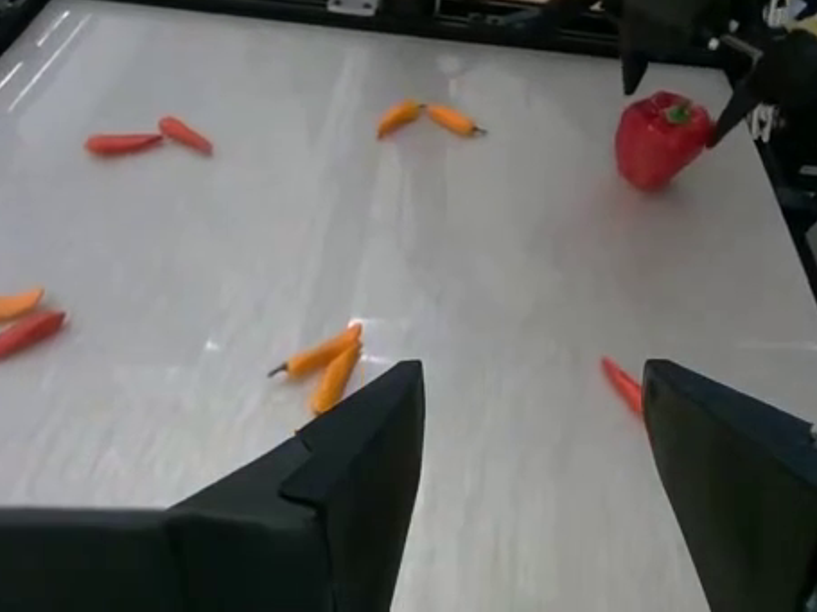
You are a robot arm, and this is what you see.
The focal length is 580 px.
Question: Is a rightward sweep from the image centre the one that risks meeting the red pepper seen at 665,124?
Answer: yes

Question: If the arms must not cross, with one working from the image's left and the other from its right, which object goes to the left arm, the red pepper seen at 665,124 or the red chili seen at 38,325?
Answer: the red chili

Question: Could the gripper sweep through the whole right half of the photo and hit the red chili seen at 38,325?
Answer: no

